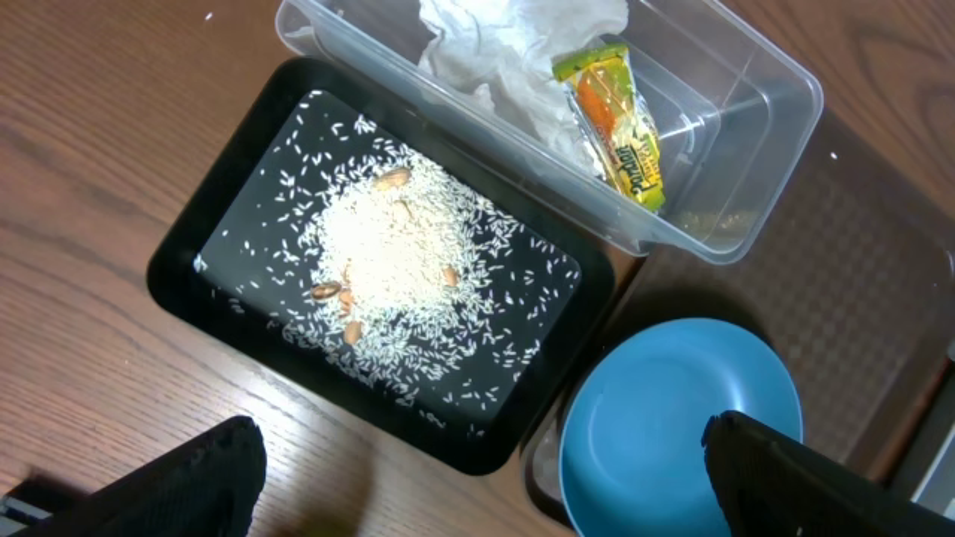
Need to know how long the black tray is before moving on. (in cm)
Around 29.4 cm

How much is the width of the black tray in cm?
Around 20.9 cm

What is the Euclidean distance between the black tray at (197, 297) and the snack wrapper at (594, 75) in cm?
Around 31.3 cm

